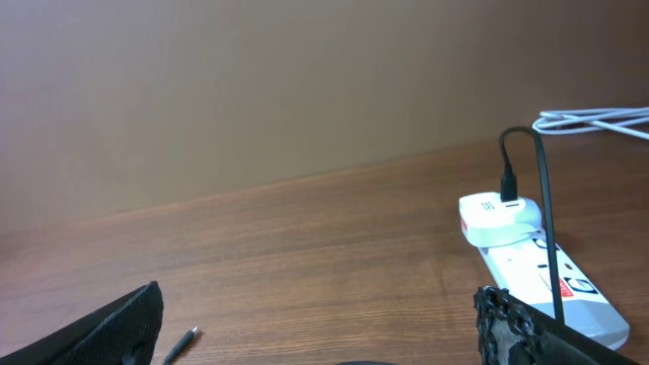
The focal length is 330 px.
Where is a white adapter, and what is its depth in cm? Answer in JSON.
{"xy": [499, 223], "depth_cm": 31.1}
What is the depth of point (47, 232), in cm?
70.9
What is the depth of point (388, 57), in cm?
54.3
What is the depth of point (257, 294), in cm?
37.9
